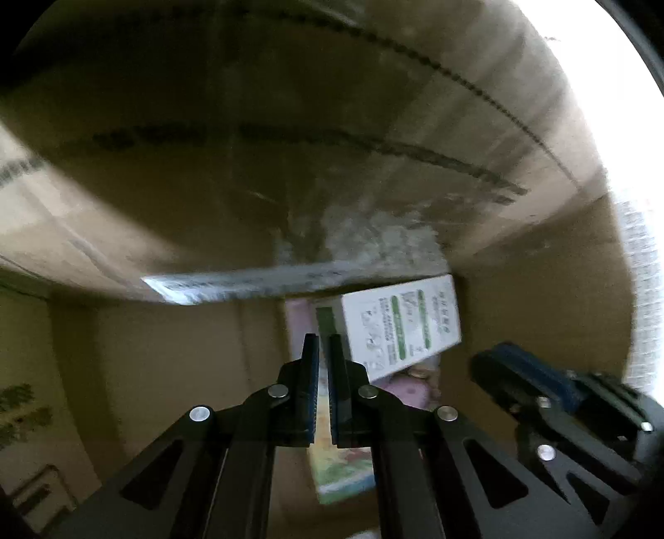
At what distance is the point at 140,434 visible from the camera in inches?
4.98

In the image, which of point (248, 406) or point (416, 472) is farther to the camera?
point (248, 406)

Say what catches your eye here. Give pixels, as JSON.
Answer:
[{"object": "white box", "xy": [410, 327]}]

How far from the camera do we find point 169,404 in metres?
0.142

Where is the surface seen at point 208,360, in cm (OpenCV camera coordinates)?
(-8.3, 5.9, 15.9)

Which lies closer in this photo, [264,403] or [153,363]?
[264,403]

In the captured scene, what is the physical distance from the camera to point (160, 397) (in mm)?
140

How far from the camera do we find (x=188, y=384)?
0.151 meters

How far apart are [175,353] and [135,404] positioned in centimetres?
5.7

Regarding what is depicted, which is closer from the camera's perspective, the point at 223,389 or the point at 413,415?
the point at 413,415

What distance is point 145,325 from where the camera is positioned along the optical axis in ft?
0.475

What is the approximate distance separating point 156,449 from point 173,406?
0.411 feet

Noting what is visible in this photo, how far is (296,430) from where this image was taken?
2.69 inches

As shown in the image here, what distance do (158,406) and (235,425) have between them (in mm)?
129

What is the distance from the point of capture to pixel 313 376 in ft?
0.300

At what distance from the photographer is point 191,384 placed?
0.497ft

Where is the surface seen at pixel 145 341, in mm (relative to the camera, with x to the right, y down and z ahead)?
(-128, 46, 143)

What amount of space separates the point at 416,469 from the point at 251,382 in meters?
0.147
